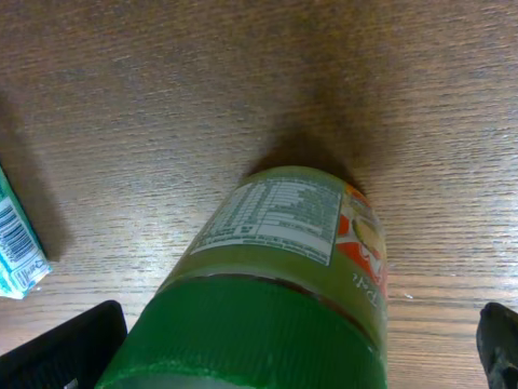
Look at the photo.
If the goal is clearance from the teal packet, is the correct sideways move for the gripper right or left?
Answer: right
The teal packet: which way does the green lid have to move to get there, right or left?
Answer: left
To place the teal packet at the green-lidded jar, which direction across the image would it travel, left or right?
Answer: right
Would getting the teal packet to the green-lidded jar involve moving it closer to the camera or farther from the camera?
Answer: closer
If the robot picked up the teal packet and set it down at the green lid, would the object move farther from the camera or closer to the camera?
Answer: closer
